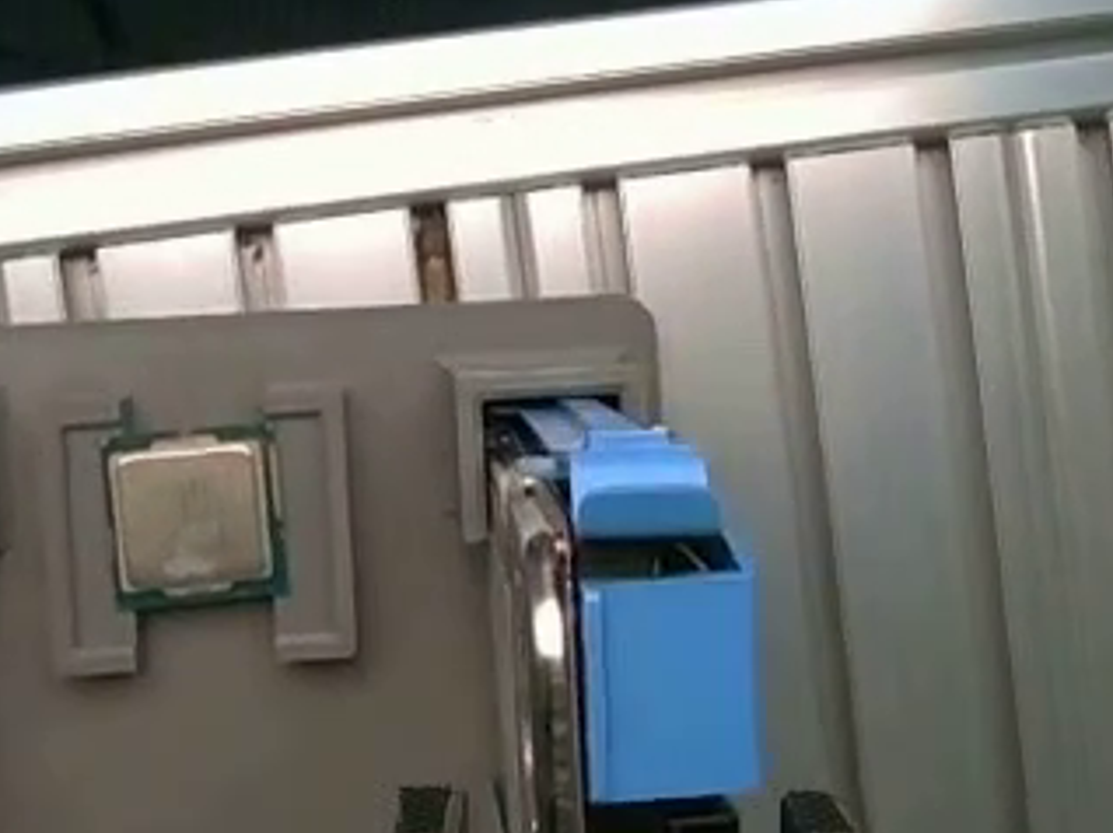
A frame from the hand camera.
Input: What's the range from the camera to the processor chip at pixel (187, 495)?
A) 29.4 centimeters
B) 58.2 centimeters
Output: A) 29.4 centimeters
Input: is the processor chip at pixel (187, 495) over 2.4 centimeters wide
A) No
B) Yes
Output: B) Yes
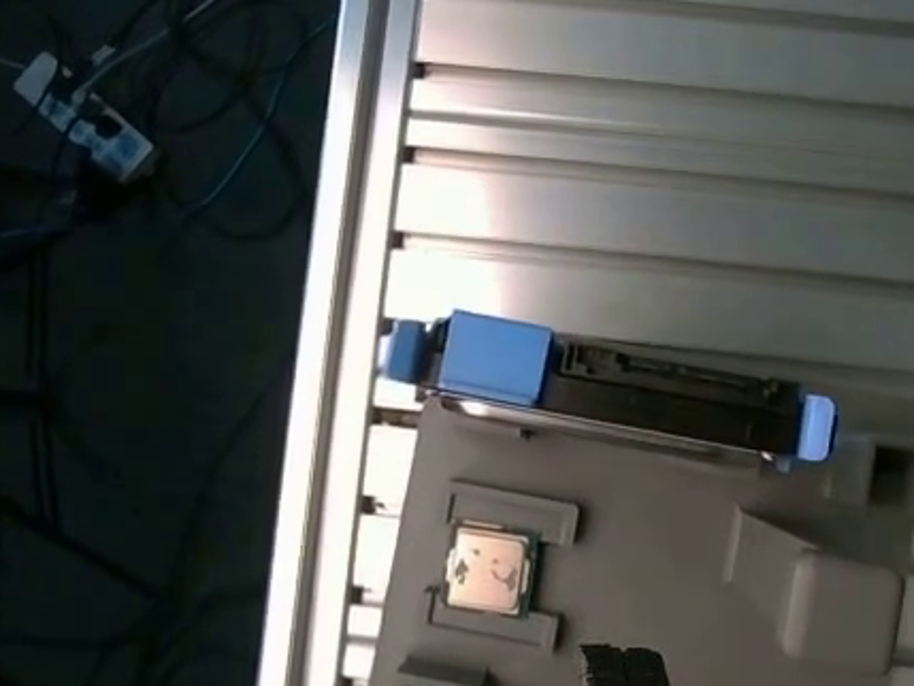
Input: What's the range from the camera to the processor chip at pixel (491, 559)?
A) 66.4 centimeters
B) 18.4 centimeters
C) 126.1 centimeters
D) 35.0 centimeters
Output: D) 35.0 centimeters
